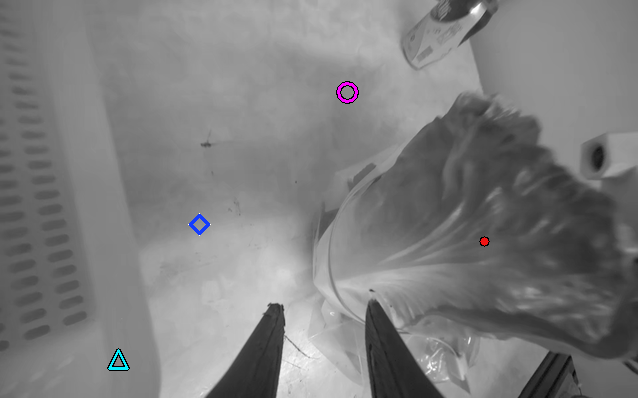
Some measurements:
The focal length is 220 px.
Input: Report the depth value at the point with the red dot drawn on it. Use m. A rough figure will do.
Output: 0.10
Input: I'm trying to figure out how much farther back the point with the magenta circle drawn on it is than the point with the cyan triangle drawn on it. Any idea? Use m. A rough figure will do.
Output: 0.15
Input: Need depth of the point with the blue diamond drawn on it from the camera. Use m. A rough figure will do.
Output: 0.19
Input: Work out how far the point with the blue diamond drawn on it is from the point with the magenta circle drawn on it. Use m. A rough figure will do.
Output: 0.23
